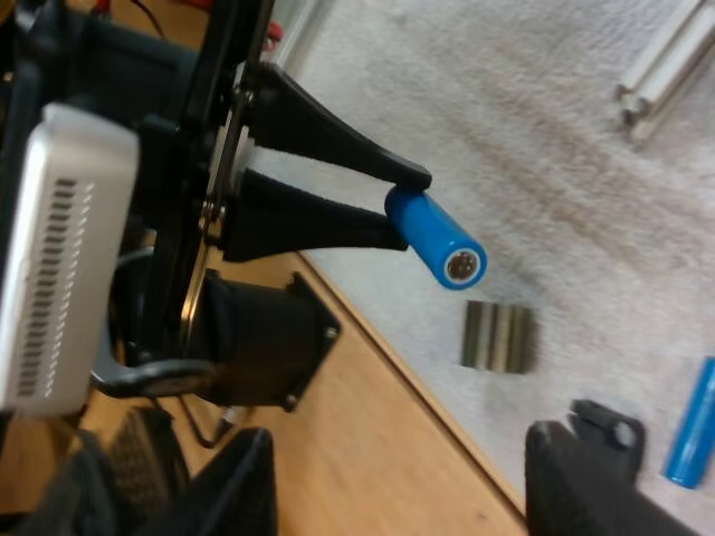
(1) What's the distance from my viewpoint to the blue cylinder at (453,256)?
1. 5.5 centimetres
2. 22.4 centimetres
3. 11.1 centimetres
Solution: 2. 22.4 centimetres
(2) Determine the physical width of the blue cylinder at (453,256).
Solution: 1.7 centimetres
